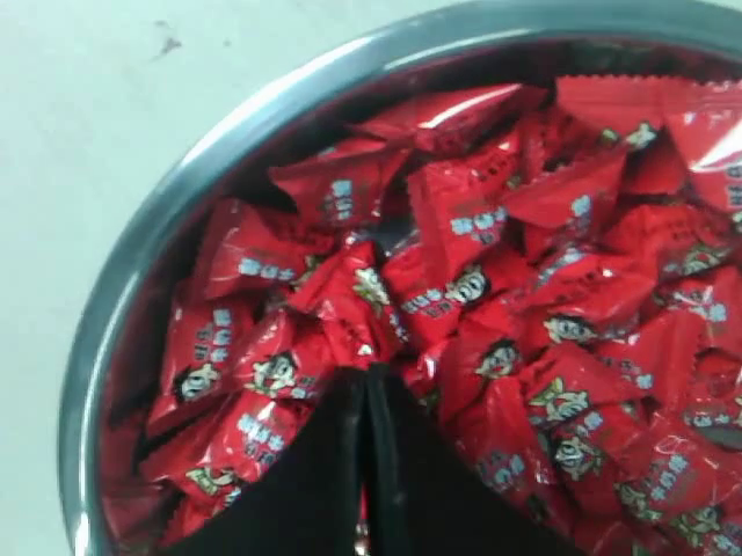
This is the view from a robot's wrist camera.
> Give the fingertip-relative position of the candies at pixel 522,232, gripper frame. (in millimetres)
right 38, then up 28, then forward 30
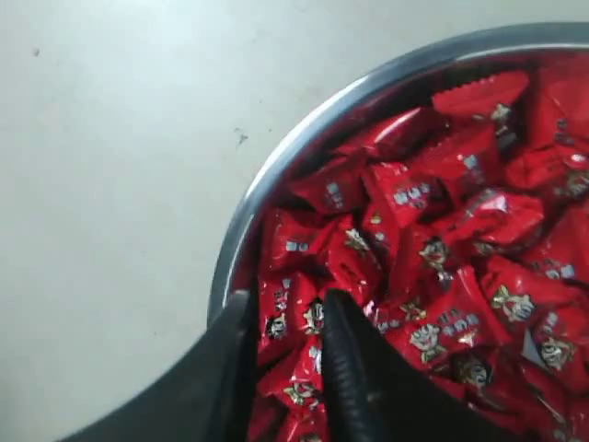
> Give the fingertip-relative position of the steel bowl at pixel 304,129, gripper frame. (in millimetres)
right 6, then up 38, then forward 66
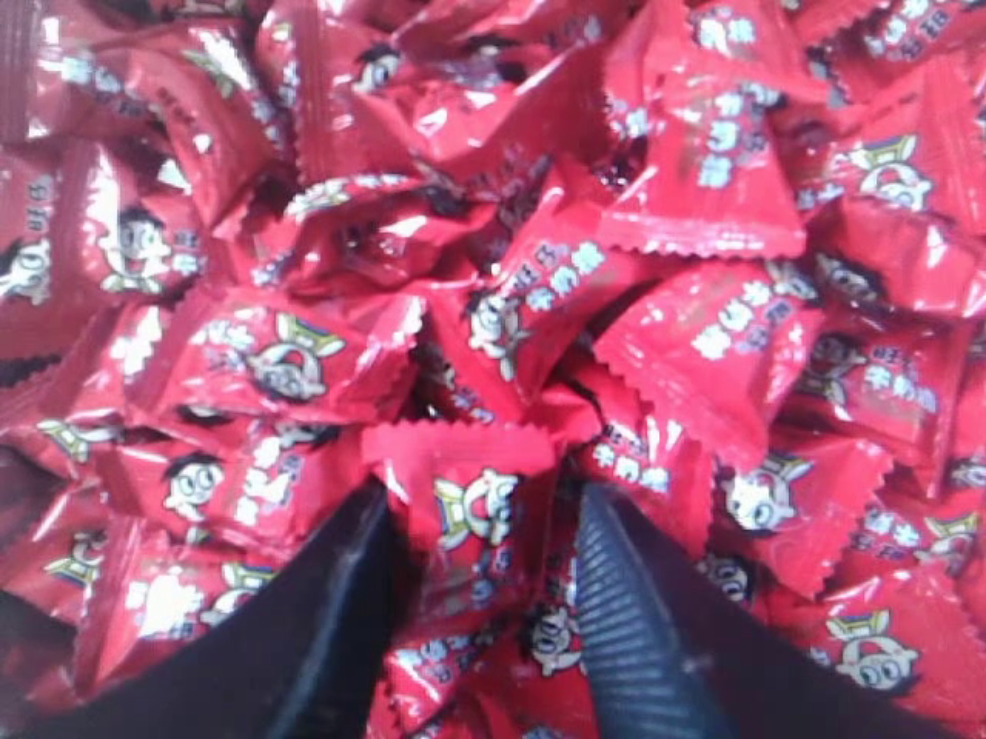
> Give the fingertip-relative position of the red candies at pixel 694,202, gripper frame. (in millimetres)
right 32, then up 51, then forward 14
